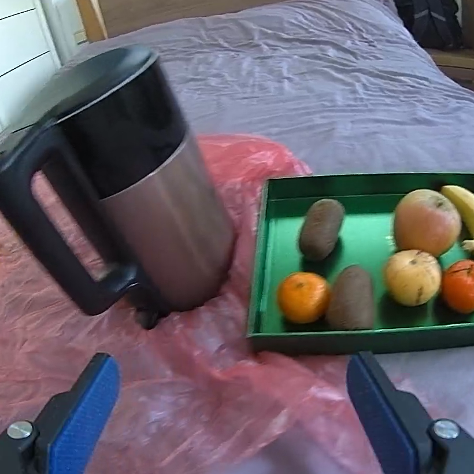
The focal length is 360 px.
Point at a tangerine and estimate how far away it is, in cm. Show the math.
Pixel: (302, 297)
Edge pixels: (276, 295), (329, 300)
Size in pixels = √((329 - 276)² + (300 - 295)²) = 53 px
Real size ≈ 4.4 cm
Distance = focal length · real size / size in pixels = 360 · 4.4 / 53 = 29.9 cm
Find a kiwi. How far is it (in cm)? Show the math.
Pixel: (322, 224)
Edge pixels: (303, 223), (338, 235)
Size in pixels = √((338 - 303)² + (235 - 223)²) = 37 px
Real size ≈ 3.7 cm
Distance = focal length · real size / size in pixels = 360 · 3.7 / 37 = 36.0 cm
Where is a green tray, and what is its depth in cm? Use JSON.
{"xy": [370, 197], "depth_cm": 40.2}
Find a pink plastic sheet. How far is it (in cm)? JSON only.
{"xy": [200, 402], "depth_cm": 26.3}
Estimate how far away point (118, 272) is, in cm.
28.8
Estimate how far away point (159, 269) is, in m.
0.311
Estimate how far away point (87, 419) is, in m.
0.087
